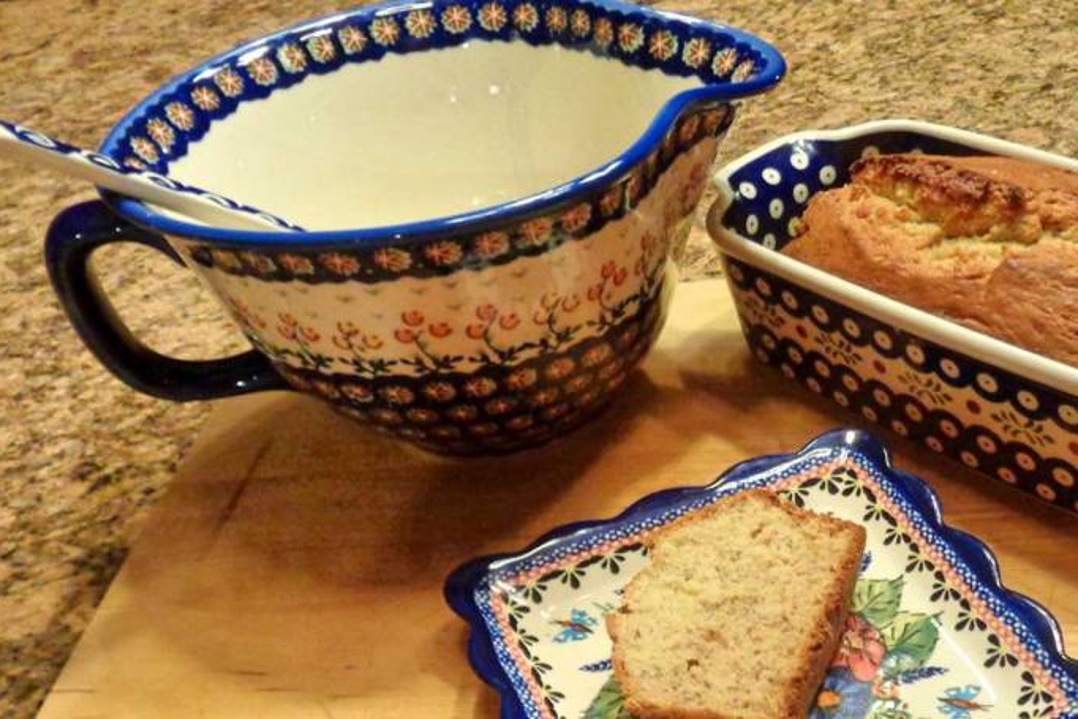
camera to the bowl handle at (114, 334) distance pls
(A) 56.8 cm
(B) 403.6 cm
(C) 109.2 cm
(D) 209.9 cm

(A)

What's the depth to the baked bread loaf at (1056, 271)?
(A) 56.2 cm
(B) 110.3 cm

(A)

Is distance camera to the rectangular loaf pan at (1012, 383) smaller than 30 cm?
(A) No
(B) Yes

(A)

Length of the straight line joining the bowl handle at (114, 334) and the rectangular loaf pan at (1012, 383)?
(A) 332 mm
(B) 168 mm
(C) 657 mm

(A)

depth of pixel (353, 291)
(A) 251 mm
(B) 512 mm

(B)

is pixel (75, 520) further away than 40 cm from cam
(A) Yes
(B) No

(A)

